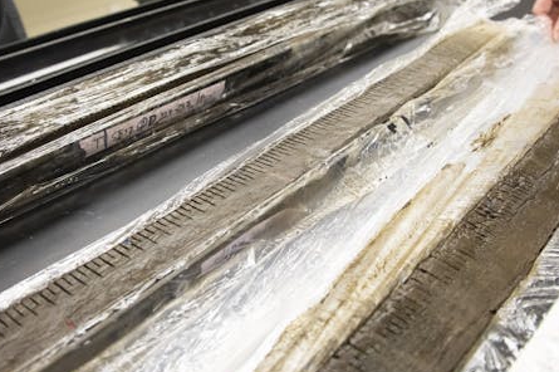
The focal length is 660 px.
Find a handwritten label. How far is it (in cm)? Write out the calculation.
Position in the image: (151, 120)
Edge pixels: (81, 148), (222, 88)
Size in the image = √((222 − 81)² + (148 − 88)²) = 153 px
Actual size ≈ 17.0 cm
Distance = focal length × actual size ÷ size in the image = 660 × 17.0 ÷ 153 = 73.3 cm
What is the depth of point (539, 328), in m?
0.534
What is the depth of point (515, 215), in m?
0.630
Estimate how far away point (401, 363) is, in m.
0.510
